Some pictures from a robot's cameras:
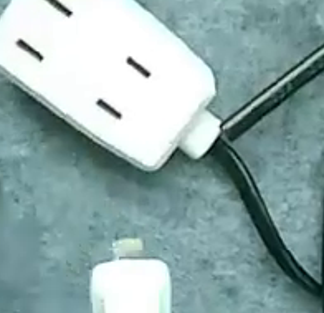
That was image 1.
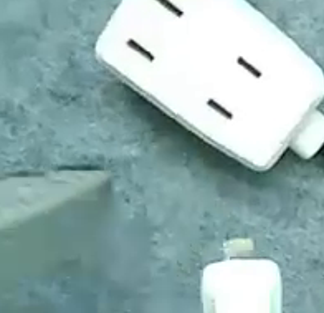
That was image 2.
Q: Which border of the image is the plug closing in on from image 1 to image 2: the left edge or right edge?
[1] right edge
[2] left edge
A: [1]
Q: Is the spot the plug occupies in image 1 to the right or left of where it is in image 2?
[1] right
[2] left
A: [2]
